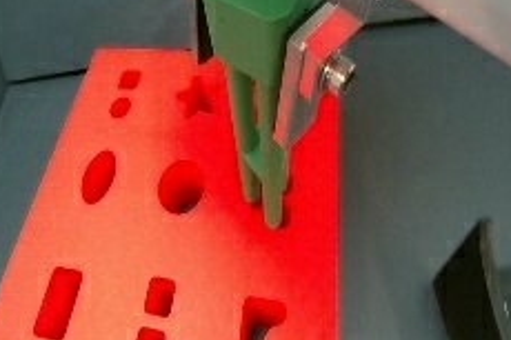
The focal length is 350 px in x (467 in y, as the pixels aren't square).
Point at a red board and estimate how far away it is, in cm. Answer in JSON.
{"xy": [138, 278], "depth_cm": 23.2}
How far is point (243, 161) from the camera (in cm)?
19.2
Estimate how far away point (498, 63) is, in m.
0.333
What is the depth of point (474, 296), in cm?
20.4
